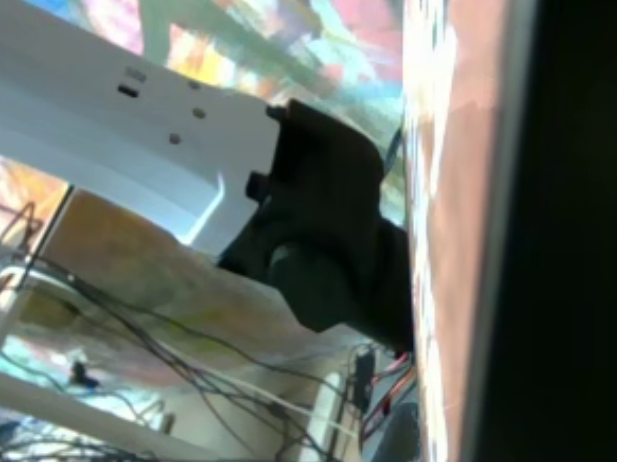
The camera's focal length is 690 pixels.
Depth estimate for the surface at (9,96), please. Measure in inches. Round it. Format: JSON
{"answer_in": 11}
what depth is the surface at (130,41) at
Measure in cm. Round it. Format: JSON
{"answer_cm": 113}
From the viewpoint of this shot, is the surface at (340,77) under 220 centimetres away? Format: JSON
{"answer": true}
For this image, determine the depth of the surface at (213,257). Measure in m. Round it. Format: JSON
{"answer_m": 0.33}
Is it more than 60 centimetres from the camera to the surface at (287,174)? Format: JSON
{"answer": false}
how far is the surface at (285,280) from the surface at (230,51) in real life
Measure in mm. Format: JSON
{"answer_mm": 823}
